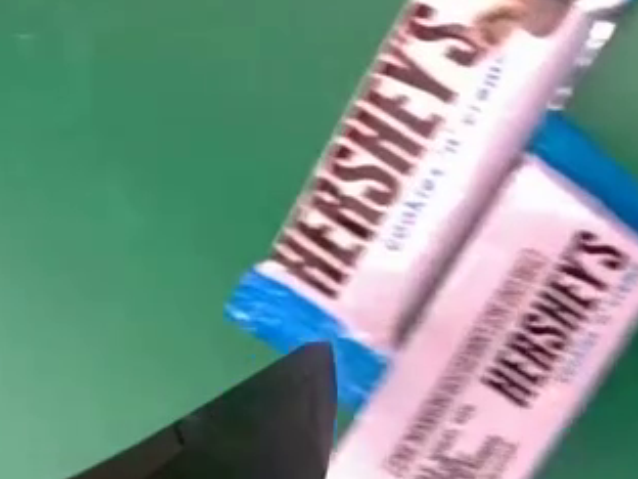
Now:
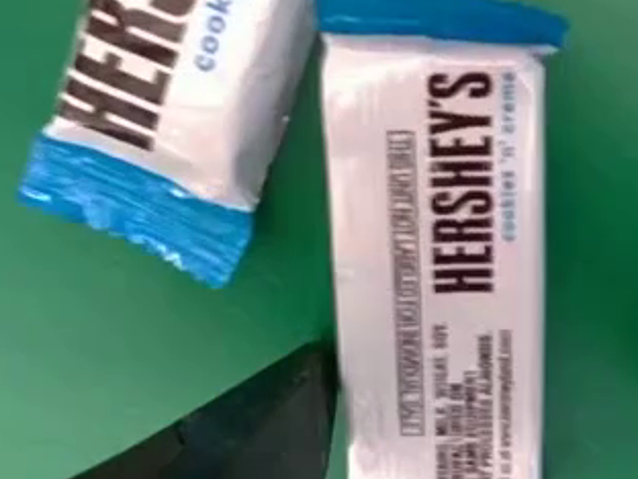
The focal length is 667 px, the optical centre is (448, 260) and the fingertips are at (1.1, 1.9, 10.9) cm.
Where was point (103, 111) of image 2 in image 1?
[305, 265]
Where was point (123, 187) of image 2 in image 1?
[303, 320]
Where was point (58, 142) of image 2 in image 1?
[264, 277]
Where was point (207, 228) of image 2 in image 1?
[359, 365]
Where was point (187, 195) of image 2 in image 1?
[351, 338]
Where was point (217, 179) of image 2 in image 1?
[379, 331]
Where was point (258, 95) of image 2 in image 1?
[426, 272]
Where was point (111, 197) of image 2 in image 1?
[291, 325]
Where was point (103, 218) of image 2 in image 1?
[281, 339]
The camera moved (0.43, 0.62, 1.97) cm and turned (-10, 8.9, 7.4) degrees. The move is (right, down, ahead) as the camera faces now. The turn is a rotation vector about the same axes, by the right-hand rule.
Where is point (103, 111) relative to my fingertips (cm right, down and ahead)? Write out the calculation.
In image 1: (305, 265)
Lens distortion: small
Corrected for the turn = (305, 265) rotated by (10, -8.9, -7.4) degrees = (184, 172)
Parallax in x = 184 − 103 = 81 px
Pixels from centre = 184 − 448 = -264 px
Depth = (focal length × move right − pixels from centre × move ahead) ÷ parallax = (667 × 0.43 − (-264) × 1.97) ÷ 81 = (286.81 − (-520.08)) ÷ 81 = 806.89 ÷ 81 = 10.0 cm
Right of the camera = (x − centre x) × depth ÷ focal length = (103 − 448) × 10.0 ÷ 667 = -5.2 cm
Down from the camera = (y − centre y) × depth ÷ focal length = (111 − 260) × 10.0 ÷ 667 = -2.2 cm
Offset = (right, down, depth) − fingertips = (-5.2, -2.2, 10.0) − (1.1, 1.9, 10.9) = (-6.3, -4.1, -0.9) cm
Would closing now pinch that exact spot? no
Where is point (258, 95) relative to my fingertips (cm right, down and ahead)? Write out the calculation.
In image 1: (426, 272)
Lens distortion: small
Corrected for the turn = (426, 272) rotated by (10, -8.9, -7.4) degrees = (314, 164)
Parallax in y = 164 − 95 = 69 px
Pixels from centre = 164 − 260 = -96 px
Depth = (focal length × move down − pixels from centre × move ahead) ÷ parallax = (667 × 0.62 − (-96) × 1.97) ÷ 69 = (413.54 − (-189.12)) ÷ 69 = 602.66 ÷ 69 = 8.7 cm
Right of the camera = (x − centre x) × depth ÷ focal length = (258 − 448) × 8.7 ÷ 667 = -2.5 cm
Down from the camera = (y − centre y) × depth ÷ focal length = (95 − 260) × 8.7 ÷ 667 = -2.2 cm
Offset = (right, down, depth) − fingertips = (-2.5, -2.2, 8.7) − (1.1, 1.9, 10.9) = (-3.6, -4.1, -2.2) cm
Would closing now pinch that exact spot? no
